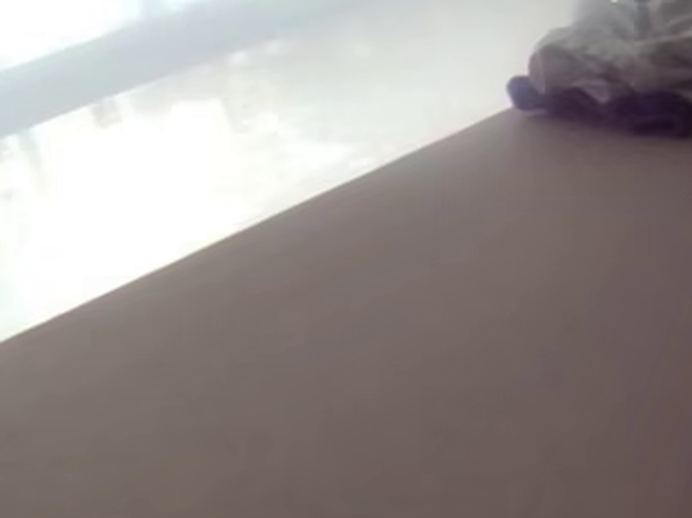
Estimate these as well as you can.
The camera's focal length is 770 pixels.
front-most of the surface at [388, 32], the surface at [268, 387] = The surface at [268, 387]
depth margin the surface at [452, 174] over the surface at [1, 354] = 15.9 centimetres
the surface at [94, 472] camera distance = 30.9 centimetres
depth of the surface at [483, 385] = 33.1 centimetres
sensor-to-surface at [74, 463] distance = 31.9 centimetres
